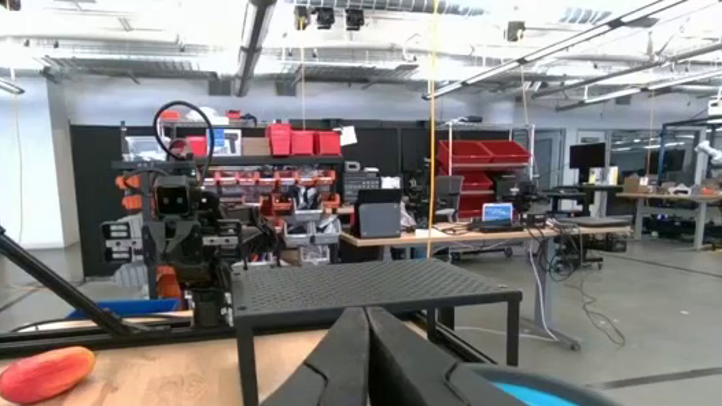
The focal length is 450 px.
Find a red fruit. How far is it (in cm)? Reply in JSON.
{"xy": [44, 375], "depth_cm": 59.5}
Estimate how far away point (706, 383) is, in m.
2.499
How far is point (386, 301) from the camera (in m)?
0.501
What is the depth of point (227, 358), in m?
0.713
